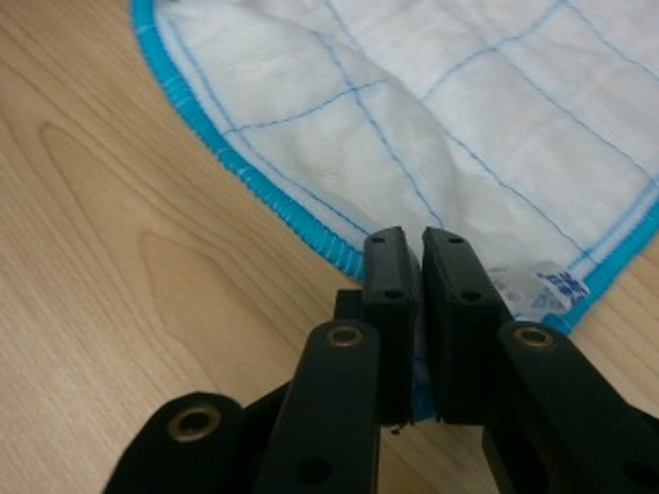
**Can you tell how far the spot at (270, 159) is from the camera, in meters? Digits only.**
0.156

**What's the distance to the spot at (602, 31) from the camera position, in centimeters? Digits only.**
18.7

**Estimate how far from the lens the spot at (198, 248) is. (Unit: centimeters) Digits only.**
14.2

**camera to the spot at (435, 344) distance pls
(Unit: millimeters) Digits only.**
85

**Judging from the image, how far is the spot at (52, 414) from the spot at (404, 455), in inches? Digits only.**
3.6

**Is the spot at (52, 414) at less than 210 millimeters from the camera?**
Yep.

